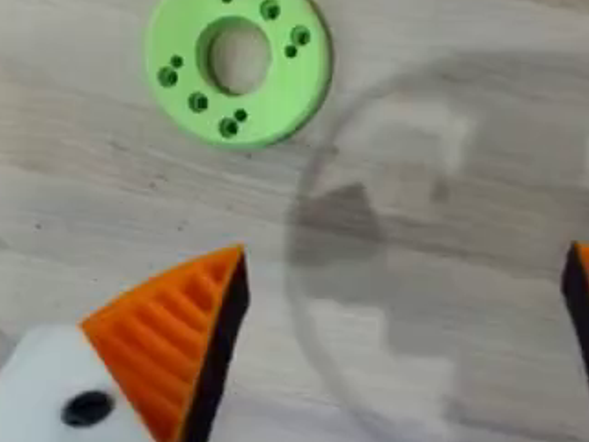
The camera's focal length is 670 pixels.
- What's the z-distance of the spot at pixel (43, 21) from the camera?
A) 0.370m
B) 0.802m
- A
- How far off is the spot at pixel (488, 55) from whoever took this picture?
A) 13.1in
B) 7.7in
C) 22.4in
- A
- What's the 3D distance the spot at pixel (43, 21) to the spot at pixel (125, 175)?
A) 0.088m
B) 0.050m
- A
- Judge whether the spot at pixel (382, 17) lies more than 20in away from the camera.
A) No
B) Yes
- A
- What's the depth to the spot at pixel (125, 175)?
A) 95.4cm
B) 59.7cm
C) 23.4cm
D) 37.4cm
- D
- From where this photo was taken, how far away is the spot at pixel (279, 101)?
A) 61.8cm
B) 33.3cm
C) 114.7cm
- B
